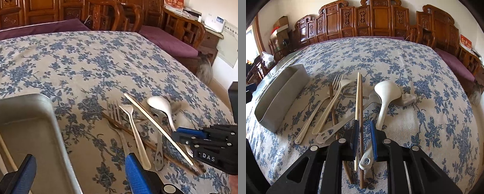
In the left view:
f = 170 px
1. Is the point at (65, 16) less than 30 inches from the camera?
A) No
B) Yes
A
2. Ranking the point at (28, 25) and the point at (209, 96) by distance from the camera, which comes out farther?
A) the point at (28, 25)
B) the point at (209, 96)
A
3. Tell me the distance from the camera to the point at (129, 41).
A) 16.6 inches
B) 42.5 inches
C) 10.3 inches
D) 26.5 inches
D
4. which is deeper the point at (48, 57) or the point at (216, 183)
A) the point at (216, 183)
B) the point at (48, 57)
B
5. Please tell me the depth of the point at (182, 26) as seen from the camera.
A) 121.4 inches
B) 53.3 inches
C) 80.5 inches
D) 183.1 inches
B
